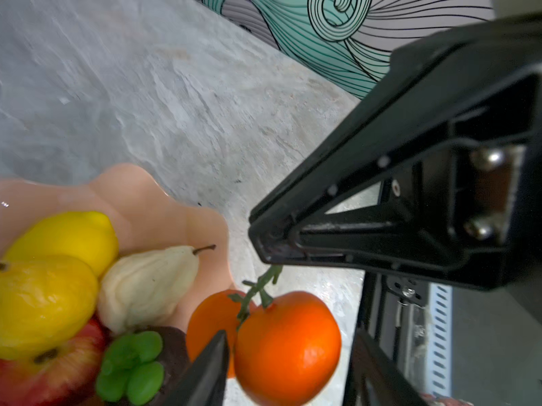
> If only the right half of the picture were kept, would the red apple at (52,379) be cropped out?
Yes.
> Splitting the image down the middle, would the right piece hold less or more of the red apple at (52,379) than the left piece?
Less.
